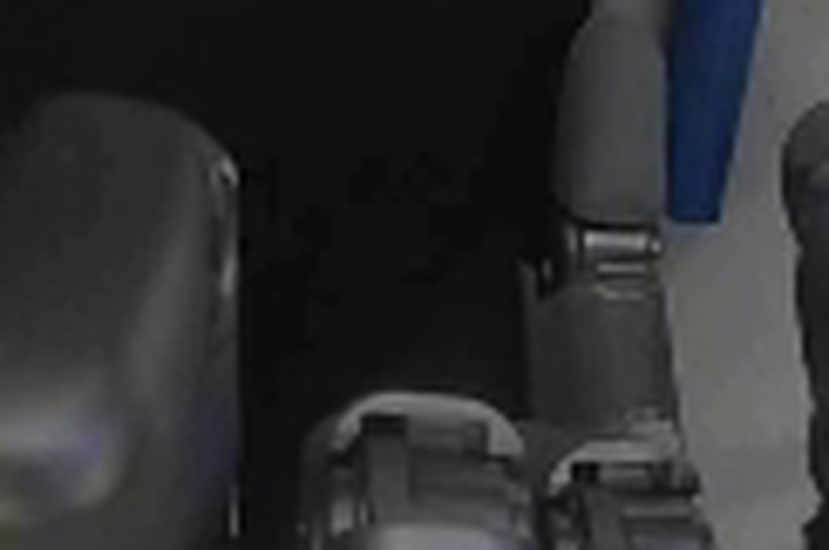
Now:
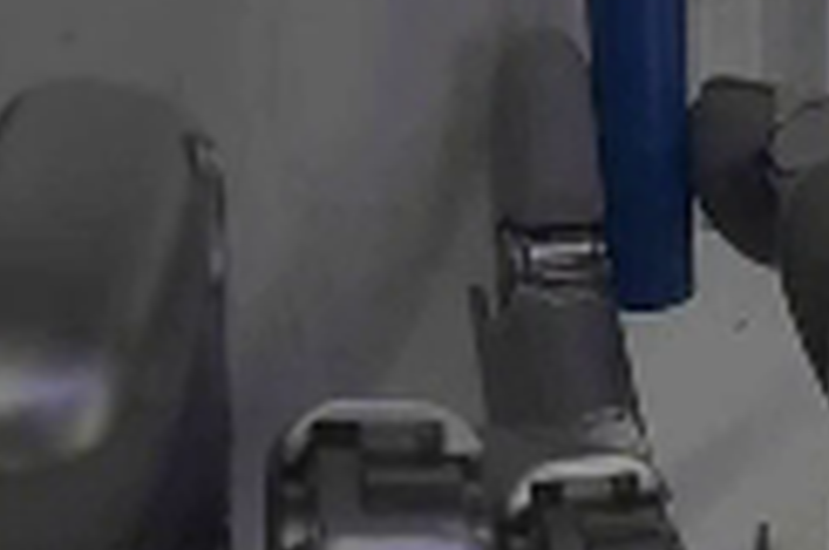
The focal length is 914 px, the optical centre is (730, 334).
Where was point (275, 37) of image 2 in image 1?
out of view
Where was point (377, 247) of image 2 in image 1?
out of view
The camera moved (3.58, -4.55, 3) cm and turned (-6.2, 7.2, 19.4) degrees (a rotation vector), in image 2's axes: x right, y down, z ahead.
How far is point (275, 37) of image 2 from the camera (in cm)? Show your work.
In image 1: out of view, so can't triangulate
Depth ≈ 11.2 cm
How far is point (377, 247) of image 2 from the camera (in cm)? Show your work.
In image 1: out of view, so can't triangulate
Depth ≈ 13.2 cm
